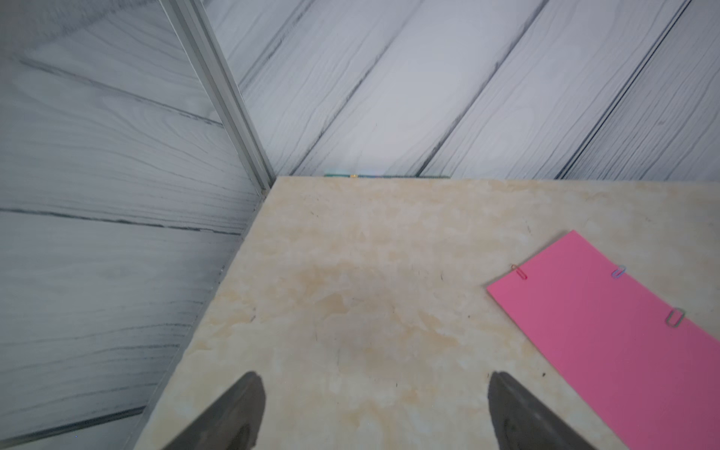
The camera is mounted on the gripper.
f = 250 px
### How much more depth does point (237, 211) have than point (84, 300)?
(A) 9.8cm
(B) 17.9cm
B

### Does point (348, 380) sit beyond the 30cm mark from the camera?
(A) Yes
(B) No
B

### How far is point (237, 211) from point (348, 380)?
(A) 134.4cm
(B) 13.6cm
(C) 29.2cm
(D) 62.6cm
C

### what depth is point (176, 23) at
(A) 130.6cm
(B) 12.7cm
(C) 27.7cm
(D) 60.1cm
C

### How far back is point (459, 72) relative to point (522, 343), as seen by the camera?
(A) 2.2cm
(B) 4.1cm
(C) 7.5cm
C

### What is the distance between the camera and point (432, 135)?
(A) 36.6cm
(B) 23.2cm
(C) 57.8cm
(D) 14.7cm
A

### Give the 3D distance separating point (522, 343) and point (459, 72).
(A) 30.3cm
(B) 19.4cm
A

